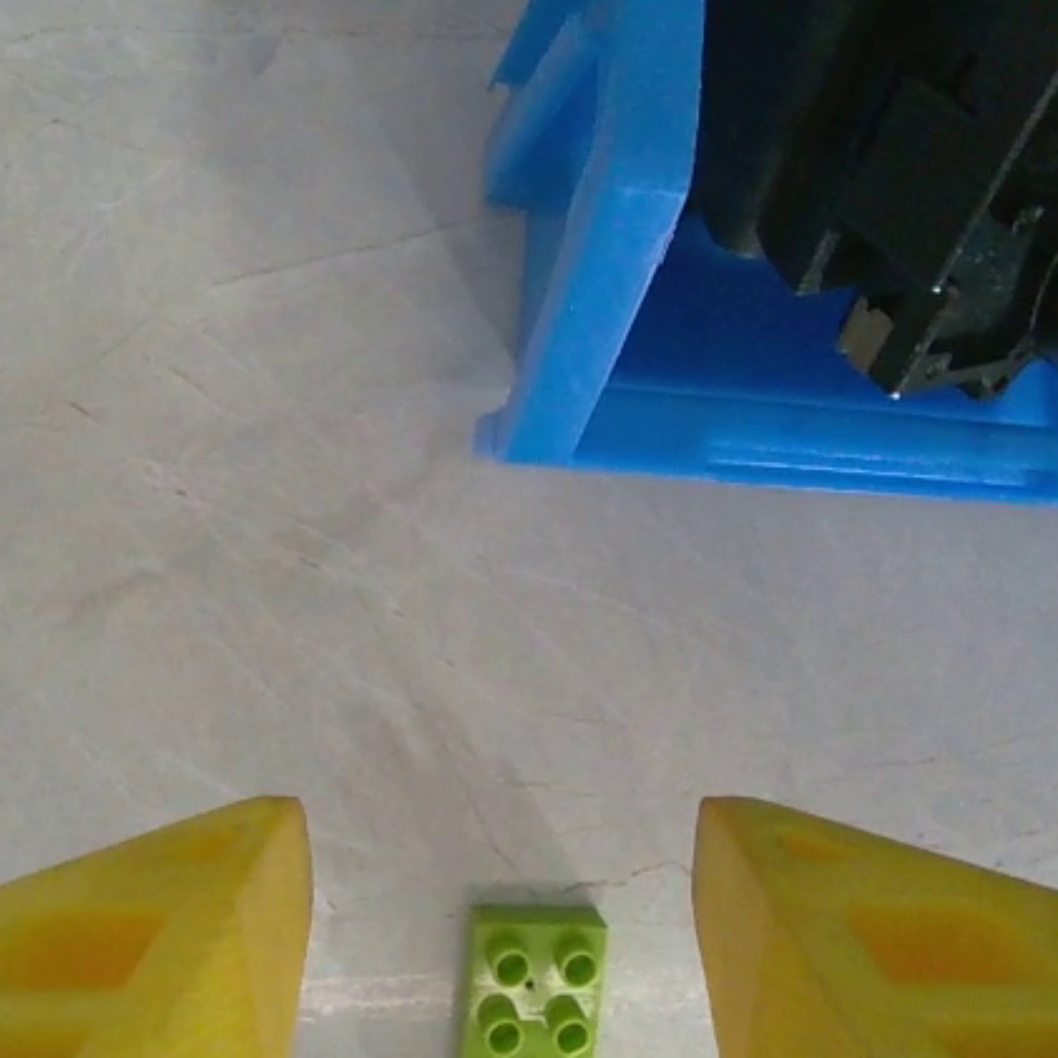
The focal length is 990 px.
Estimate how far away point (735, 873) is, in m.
0.08
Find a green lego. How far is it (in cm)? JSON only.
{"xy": [534, 953], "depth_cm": 22.6}
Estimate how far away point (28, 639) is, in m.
0.21
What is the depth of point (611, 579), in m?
0.24
